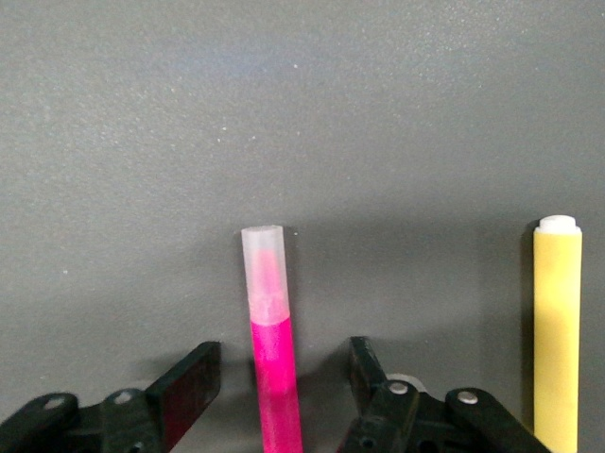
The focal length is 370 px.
(1) Give the depth of the pink marker near (272,350) relative to the camera. Give it in centimetres. Leave out the unit.
Solution: 14
(2) If you measured straight from the pink marker near (272,350) to the surface at (310,244) with a ruler, what would you get in centimetres? Leave out the unit.
Solution: 4
(3) Tell me how far into the scene the surface at (190,220) sits, measured from the camera. Give it in centimetres. Leave out the unit.
Solution: 14
(4) Between the surface at (483,216) and the surface at (49,279), how far is it in centimetres? Leave out the unit.
Solution: 17
(5) Along the viewing direction, how far away is the surface at (136,110) in centimetres? Leave out the unit.
Solution: 13
